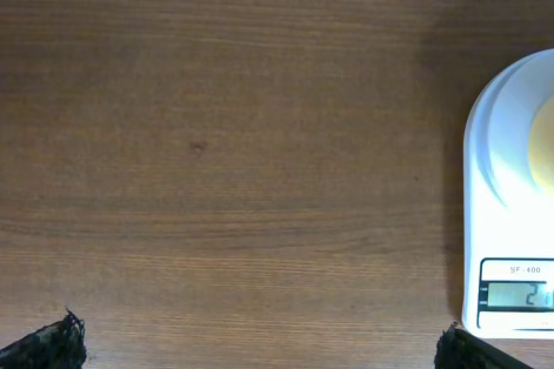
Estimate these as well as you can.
My fingers vs the white scale near 552,262: how far apart, left to right? Tell me briefly. Approximately 21.6 cm right.
what's the forward distance to the white scale near 552,262 from the fingertips along the approach axis
Answer in a sentence. It's 16.9 cm.
